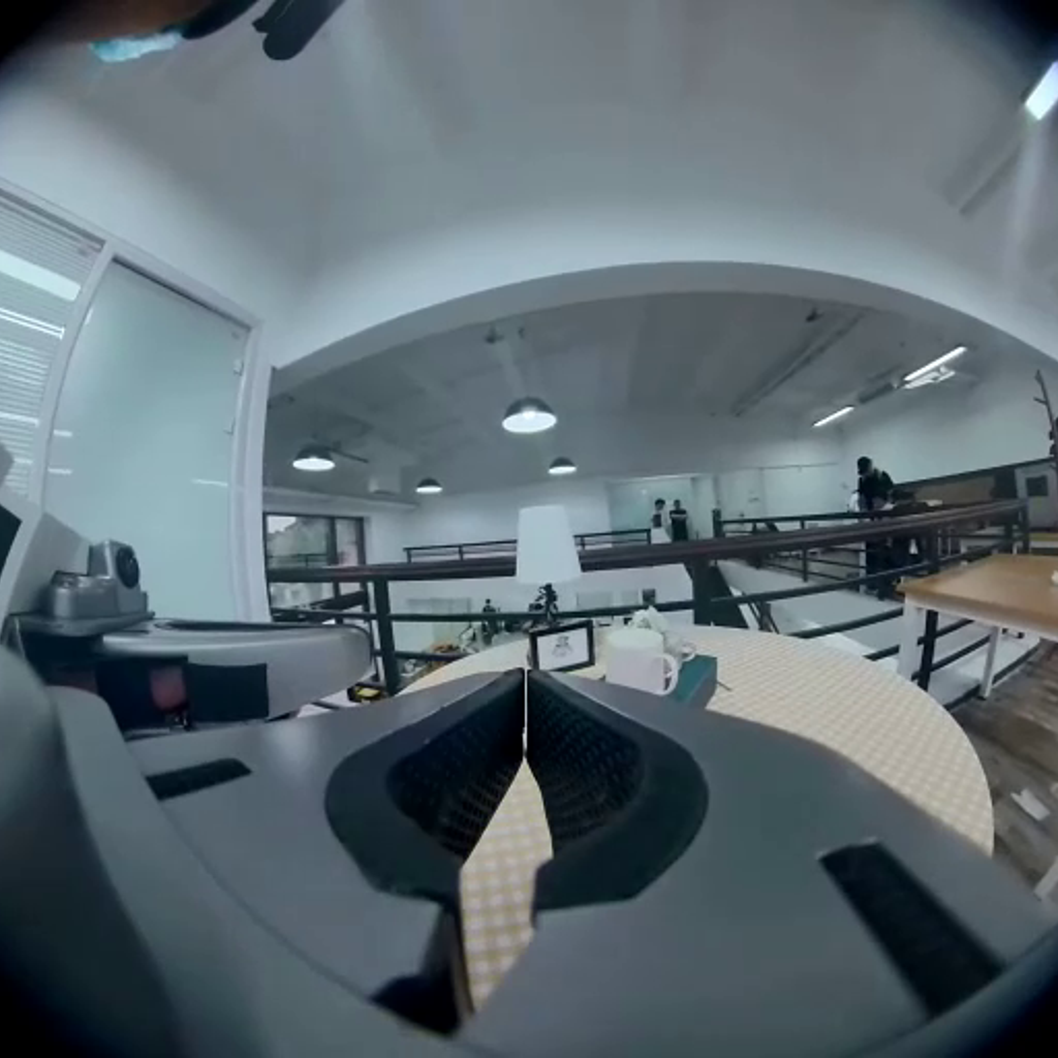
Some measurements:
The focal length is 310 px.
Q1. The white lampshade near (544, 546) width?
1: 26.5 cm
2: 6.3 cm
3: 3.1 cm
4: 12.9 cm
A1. 4

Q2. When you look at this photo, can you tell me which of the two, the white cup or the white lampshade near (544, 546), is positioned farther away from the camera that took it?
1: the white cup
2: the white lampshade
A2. 2

